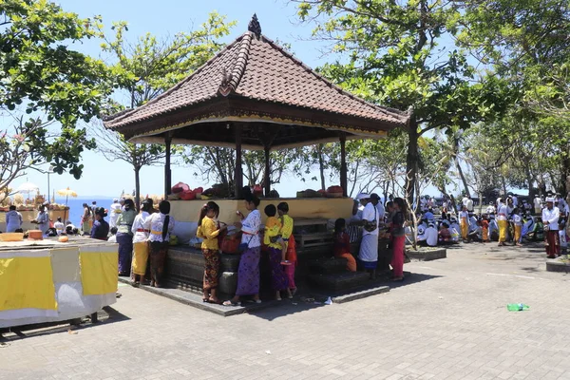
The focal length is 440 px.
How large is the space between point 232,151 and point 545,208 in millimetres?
11299

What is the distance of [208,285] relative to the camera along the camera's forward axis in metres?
7.34

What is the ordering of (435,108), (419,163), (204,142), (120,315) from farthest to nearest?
(419,163) → (435,108) → (204,142) → (120,315)

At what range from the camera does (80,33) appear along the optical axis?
35.1ft

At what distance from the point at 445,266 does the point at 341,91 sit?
5483 mm

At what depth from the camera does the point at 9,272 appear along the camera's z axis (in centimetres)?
589

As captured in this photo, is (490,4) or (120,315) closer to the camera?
(120,315)

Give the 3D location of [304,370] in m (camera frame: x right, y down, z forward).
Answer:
(0.20, 1.89, 4.60)

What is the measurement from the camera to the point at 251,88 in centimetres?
774

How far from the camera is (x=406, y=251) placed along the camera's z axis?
13461mm

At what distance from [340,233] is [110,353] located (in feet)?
17.0

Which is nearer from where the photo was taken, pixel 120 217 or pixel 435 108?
pixel 120 217

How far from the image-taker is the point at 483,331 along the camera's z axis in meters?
5.93

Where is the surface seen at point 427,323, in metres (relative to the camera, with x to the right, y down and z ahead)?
(2.04, 1.92, 6.33)

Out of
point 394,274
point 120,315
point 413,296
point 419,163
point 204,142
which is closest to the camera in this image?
point 120,315

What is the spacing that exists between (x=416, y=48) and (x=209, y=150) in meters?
9.01

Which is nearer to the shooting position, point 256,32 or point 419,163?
point 256,32

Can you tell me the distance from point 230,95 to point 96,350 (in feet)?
13.5

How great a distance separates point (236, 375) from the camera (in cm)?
449

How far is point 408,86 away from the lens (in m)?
13.3

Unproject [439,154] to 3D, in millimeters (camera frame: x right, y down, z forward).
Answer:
(11136, -2570, 31812)

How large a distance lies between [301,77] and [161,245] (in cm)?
468

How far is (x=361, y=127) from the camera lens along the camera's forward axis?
32.0 feet
